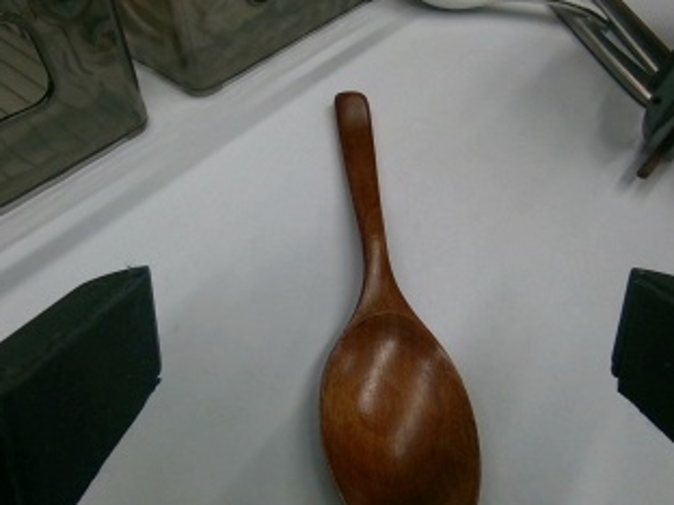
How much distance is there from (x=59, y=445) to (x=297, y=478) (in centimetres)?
7.8

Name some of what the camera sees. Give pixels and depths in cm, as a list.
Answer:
- wooden spoon [394, 361]: 13.4 cm

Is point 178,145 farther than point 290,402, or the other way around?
point 178,145

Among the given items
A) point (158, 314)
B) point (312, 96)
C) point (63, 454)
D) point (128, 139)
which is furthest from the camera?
point (312, 96)

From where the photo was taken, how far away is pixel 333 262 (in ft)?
0.56

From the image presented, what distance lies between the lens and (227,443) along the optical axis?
13.1 centimetres

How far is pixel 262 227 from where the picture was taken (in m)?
0.18

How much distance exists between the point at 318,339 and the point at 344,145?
0.09 meters

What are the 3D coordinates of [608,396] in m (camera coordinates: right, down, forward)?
(0.085, 0.045, 0.145)

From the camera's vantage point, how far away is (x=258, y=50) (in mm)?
230

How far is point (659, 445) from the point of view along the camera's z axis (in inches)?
5.38

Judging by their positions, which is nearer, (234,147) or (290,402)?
(290,402)

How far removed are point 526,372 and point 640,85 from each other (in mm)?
181

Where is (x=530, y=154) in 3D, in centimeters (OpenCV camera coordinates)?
(8.7, -4.4, 21.0)

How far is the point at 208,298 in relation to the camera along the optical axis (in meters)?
0.16

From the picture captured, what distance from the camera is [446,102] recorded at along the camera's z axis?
0.23 m

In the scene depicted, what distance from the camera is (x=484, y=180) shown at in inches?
7.80

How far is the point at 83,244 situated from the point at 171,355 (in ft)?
0.19
